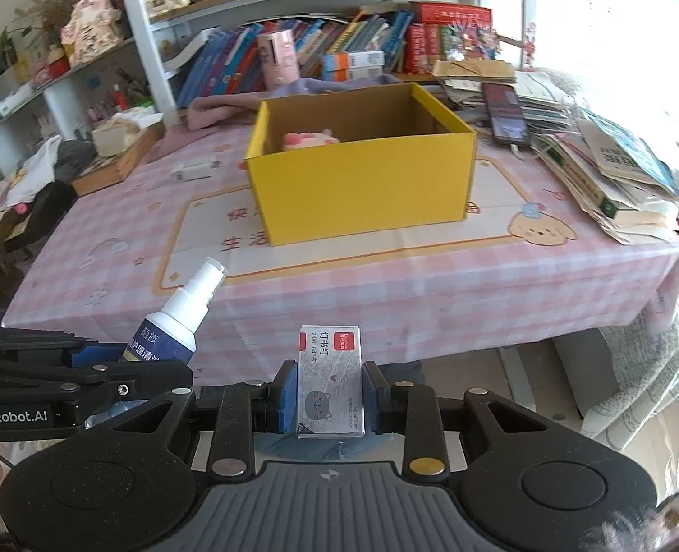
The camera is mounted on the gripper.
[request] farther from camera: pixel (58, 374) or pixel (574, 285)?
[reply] pixel (574, 285)
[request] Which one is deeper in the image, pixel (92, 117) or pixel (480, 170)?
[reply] pixel (92, 117)
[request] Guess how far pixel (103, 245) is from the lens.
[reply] ~449mm
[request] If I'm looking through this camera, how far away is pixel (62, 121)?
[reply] ~703mm
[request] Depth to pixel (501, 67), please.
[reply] ~577mm
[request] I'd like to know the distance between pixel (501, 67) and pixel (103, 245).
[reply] ~855mm
